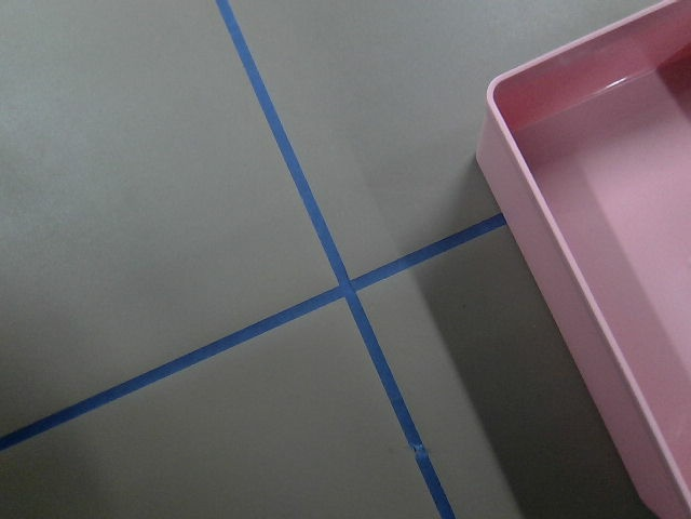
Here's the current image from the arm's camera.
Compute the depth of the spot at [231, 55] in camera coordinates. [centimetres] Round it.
44 cm.

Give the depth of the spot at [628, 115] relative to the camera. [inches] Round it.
16 in.

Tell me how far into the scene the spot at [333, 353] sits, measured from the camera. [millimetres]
399 mm.

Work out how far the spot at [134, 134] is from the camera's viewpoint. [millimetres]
433 mm.

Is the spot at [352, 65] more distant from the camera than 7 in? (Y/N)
Y.

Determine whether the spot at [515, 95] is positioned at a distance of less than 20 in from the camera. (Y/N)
Y.

